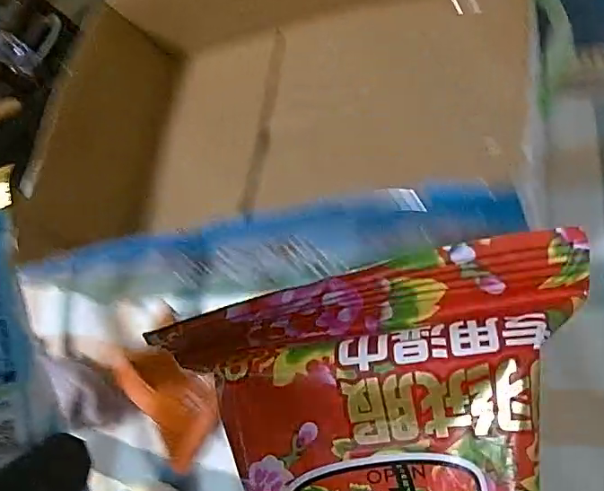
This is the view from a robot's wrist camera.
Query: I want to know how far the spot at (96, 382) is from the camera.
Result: 0.380 metres
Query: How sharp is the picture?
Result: Blurry, with motion blur
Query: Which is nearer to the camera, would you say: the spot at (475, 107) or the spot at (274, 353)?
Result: The spot at (274, 353)
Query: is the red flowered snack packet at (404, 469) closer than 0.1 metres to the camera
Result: Yes
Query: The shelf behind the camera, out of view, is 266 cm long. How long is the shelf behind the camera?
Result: The shelf behind the camera is 266 cm long.
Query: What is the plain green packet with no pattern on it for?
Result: The packet at the front is actually red with a flower pattern, and its label says it is for wet wipes.
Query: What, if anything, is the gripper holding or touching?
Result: Unclear from this view
